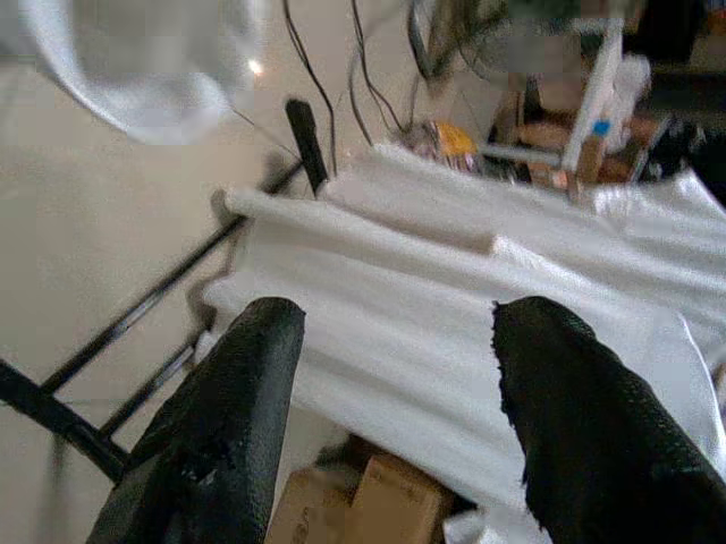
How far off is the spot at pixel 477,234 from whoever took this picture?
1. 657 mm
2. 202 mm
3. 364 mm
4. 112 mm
1
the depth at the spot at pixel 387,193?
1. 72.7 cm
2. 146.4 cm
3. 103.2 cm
1
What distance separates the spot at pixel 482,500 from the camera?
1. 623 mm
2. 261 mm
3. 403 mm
1
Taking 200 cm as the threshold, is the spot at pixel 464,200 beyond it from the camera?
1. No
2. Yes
1
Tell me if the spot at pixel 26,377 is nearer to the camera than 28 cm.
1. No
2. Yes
1
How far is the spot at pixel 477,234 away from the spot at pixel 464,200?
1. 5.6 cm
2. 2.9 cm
1
